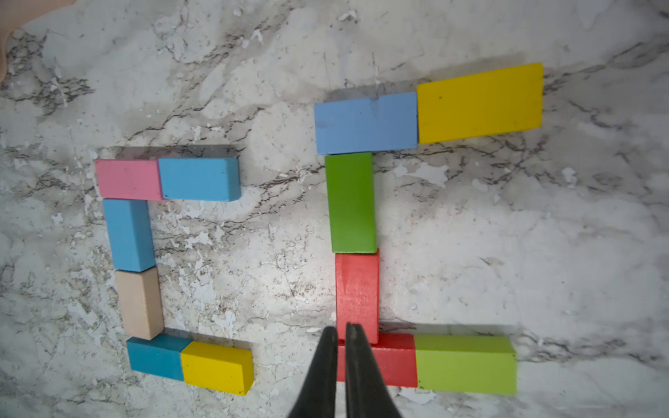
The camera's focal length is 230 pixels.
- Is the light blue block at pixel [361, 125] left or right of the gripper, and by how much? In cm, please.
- 1.4 centimetres to the right, more or less.
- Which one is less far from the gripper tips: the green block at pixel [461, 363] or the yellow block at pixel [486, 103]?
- the green block
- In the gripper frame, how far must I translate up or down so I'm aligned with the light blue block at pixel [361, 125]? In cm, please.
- Target offset 6.6 centimetres up.
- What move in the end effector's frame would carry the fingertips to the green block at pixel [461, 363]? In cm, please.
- Using the gripper's own axes, the move from the fingertips to the green block at pixel [461, 363] is 8.1 centimetres to the right, 6.6 centimetres down and 3.3 centimetres forward.
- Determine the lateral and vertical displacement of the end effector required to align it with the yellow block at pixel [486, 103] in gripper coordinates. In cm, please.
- It's 7.8 centimetres to the right and 7.8 centimetres up.
